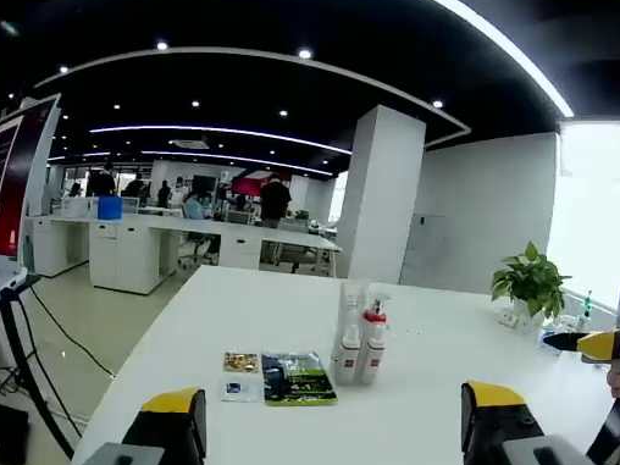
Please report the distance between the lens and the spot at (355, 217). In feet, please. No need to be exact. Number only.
10
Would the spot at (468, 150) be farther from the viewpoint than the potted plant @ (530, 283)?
Yes
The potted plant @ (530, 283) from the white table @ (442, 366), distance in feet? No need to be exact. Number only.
2
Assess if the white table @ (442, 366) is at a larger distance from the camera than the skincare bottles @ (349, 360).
Yes
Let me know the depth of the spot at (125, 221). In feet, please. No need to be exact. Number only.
7
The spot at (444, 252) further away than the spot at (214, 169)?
No
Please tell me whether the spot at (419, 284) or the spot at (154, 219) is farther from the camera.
spot at (419, 284)
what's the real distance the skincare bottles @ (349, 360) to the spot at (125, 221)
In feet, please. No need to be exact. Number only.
9
